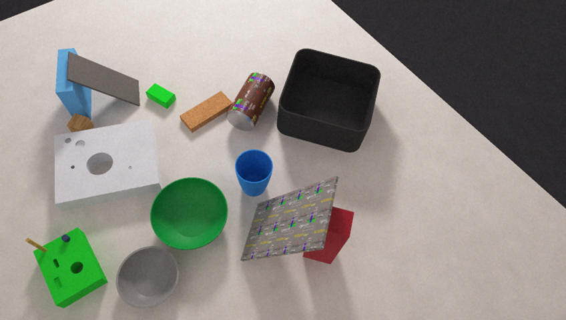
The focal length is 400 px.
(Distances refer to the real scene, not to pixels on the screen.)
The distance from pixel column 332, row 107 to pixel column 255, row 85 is 18.9 cm.
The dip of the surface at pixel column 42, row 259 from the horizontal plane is 0 deg.
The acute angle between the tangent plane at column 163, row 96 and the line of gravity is 90 deg.
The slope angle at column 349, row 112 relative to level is 0 deg.
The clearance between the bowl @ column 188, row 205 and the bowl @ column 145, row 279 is 0.9 cm.
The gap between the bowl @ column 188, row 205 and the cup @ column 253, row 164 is 3.7 cm.
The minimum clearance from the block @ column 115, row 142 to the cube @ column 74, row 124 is 0.5 cm.
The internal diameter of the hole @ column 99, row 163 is 5.0 cm.
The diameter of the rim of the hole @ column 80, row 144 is 1.9 cm.
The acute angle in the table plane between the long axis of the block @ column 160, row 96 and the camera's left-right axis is 32 deg.
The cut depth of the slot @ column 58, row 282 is 0.4 cm.
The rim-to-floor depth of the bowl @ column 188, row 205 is 4.2 cm.
